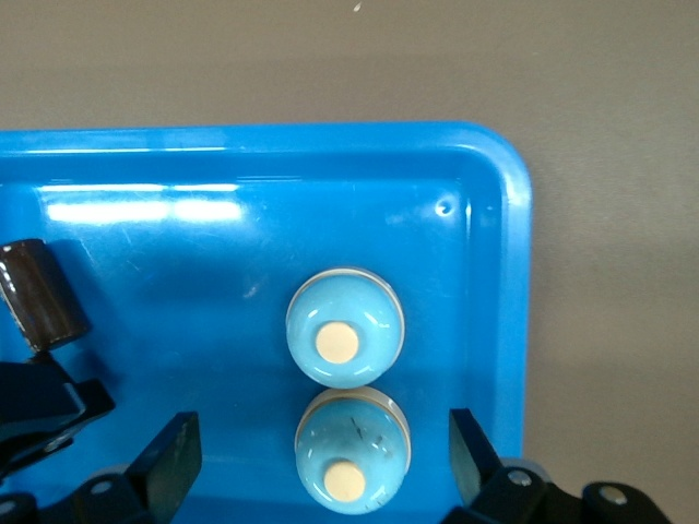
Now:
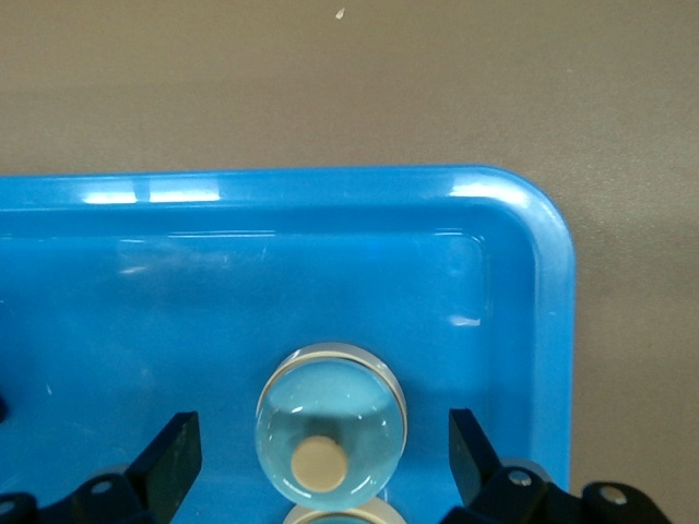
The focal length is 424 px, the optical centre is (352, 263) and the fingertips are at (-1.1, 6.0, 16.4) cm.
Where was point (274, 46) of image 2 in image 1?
[304, 32]
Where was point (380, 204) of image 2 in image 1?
[383, 151]
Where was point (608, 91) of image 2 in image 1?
[565, 69]
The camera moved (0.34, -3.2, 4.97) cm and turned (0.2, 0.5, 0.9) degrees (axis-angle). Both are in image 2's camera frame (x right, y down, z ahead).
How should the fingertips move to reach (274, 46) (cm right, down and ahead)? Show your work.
Same point in image 1: (304, 32)
Lens distortion: small
Without the rotation = (304, 32) rotated by (-0.2, -0.5, -0.9) degrees = (297, 34)
Parallax in x = 297 − 274 = 23 px
Pixels from centre = 297 − 352 = -55 px
Depth = (focal length × move right − pixels from centre × move ahead) / parallax = (424 × 0.34 − (-55) × 4.97) / 23 = (144.16 − (-273.35)) / 23 = 417.51 / 23 = 18.2 cm
Right of the camera = (x − centre x) × depth / focal length = (274 − 352) × 18.2 / 424 = -3.3 cm
Down from the camera = (y − centre y) × depth / focal length = (46 − 263) × 18.2 / 424 = -9.3 cm
From the fingertips = (right, down, depth) − fingertips = (-3.3, -9.3, 18.2) − (-1.1, 6.0, 16.4) = (-2.2, -15.3, 1.8) cm
Between the fingers? no
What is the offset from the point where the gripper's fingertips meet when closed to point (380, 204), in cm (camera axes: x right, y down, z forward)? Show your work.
Same point in image 1: (383, 151)
Lens distortion: small
Without the rotation = (383, 151) rotated by (-0.2, -0.5, -0.9) degrees = (378, 152)
Parallax in y = 152 − 204 = -52 px
Pixels from centre = 152 − 263 = -111 px
Depth = (focal length × move down − pixels from centre × move ahead) / parallax = (424 × (-3.2) − (-111) × 4.97) / (-52) = (-1356.8 − (-551.67)) / (-52) = -805.13 / (-52) = 15.5 cm
Right of the camera = (x − centre x) × depth / focal length = (380 − 352) × 15.5 / 424 = 1.0 cm
Down from the camera = (y − centre y) × depth / focal length = (204 − 263) × 15.5 / 424 = -2.2 cm
From the fingertips = (right, down, depth) − fingertips = (1.0, -2.2, 15.5) − (-1.1, 6.0, 16.4) = (2.1, -8.2, -0.9) cm
Between the fingers? no
